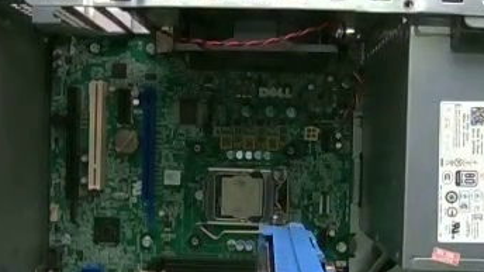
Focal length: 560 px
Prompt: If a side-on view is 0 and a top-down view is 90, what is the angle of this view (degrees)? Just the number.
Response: 87

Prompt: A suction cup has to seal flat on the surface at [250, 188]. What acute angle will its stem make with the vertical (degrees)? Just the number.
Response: 3

